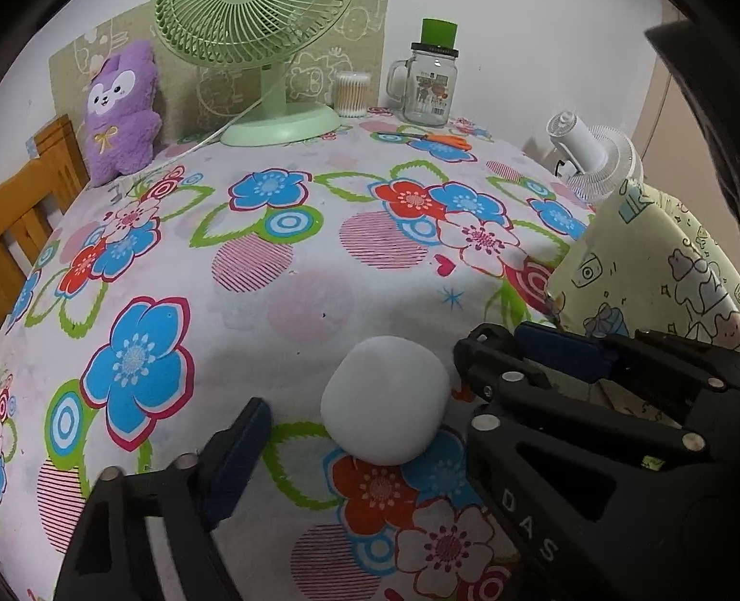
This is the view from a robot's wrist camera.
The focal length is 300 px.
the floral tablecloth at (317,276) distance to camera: 6.6 inches
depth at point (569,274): 5.4 inches
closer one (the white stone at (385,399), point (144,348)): the white stone at (385,399)
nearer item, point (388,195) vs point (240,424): point (240,424)
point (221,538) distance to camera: 3.0 inches
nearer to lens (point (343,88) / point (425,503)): point (425,503)
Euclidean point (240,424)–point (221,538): 2.1 inches
